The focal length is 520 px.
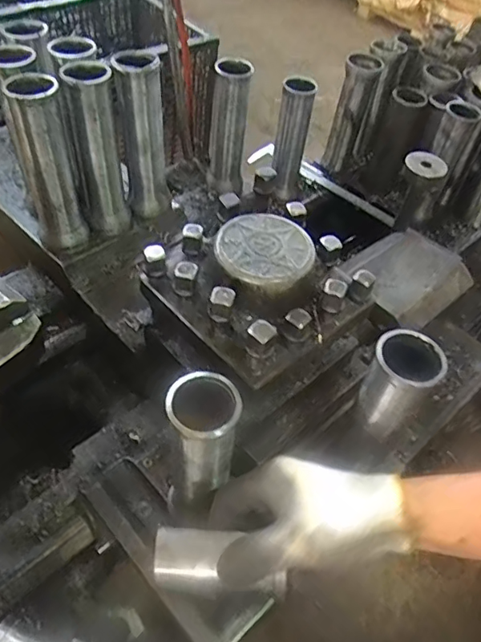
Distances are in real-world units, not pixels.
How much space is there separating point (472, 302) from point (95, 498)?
651mm

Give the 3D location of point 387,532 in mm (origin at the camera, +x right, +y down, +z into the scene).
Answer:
(96, 138, 338)

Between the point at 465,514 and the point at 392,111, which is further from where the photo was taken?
the point at 392,111

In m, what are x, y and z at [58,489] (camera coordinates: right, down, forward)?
(-0.185, 0.171, 0.530)

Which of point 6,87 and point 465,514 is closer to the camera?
point 465,514

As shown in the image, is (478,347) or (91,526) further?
(478,347)

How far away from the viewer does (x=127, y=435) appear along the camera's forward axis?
571 mm

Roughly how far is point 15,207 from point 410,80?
0.62m

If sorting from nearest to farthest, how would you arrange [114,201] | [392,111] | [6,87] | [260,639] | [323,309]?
[323,309] < [6,87] < [114,201] < [392,111] < [260,639]

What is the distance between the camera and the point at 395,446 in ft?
1.83

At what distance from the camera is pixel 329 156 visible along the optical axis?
0.90 m

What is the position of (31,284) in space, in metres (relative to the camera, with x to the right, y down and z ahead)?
(-0.259, -0.045, 0.644)

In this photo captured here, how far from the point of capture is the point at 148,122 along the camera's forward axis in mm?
590

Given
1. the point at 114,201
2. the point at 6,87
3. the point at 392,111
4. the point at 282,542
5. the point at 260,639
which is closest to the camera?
the point at 282,542

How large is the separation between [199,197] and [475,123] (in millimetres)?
407

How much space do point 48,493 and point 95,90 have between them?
0.41 m

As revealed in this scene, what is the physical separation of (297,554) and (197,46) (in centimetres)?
173.2

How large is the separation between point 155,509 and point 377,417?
23.8cm

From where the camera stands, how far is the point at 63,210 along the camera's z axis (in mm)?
588

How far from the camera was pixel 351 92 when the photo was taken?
80.1 cm

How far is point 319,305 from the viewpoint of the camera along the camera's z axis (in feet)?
1.39

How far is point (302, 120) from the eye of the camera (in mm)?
756

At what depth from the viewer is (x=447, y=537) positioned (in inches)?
13.75
